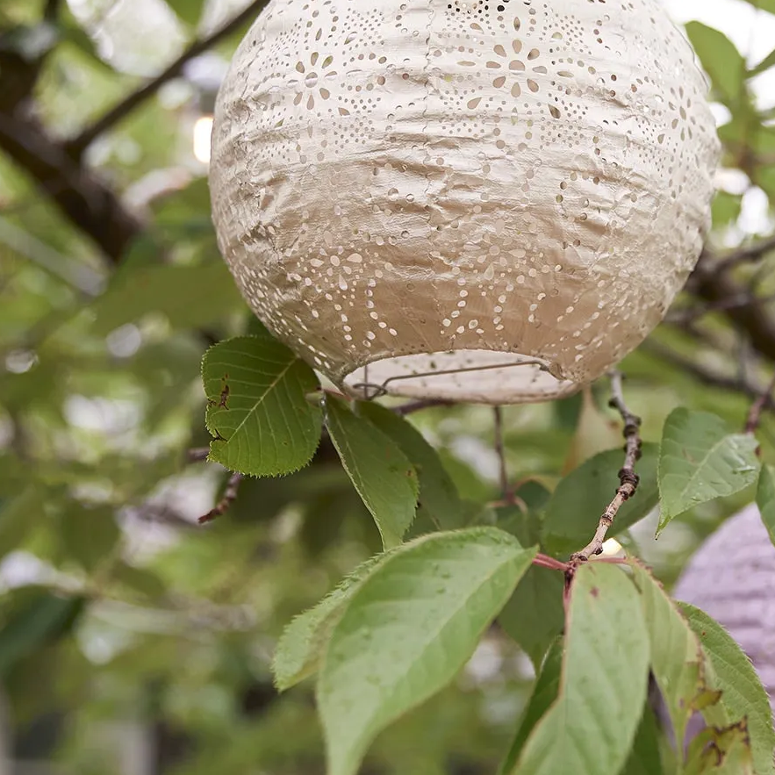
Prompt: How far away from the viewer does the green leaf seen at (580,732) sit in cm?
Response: 70.3

